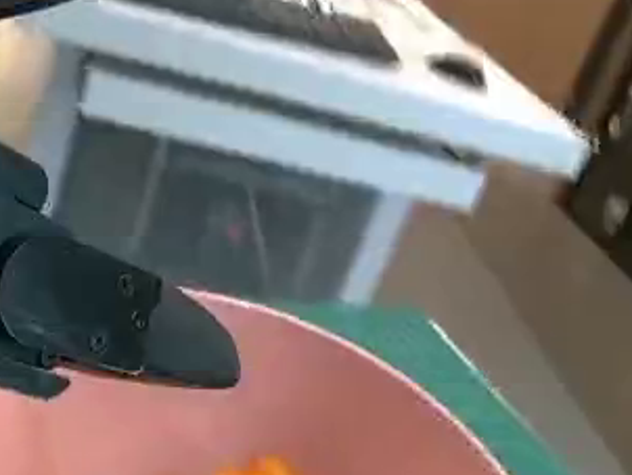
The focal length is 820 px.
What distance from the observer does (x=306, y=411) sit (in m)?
0.325

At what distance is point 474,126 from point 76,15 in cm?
49.0

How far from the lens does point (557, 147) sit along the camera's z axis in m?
1.040

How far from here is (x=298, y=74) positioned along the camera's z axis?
95.8cm

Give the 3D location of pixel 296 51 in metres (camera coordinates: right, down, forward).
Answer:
(-0.025, -0.225, 0.982)

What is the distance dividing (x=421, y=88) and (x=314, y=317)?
0.529m

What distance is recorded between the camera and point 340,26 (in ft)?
3.716

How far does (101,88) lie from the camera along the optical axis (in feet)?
3.046

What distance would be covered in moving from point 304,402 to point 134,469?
69mm

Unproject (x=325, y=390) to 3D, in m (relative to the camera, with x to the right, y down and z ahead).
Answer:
(0.003, 0.058, 0.324)

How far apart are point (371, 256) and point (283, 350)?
1.074 m

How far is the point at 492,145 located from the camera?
3.381 ft

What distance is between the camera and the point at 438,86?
41.37 inches

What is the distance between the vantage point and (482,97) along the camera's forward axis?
1087 mm

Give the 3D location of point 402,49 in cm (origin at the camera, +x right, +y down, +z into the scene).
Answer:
(12.0, -26.5, 115.9)

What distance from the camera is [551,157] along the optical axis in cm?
104.6
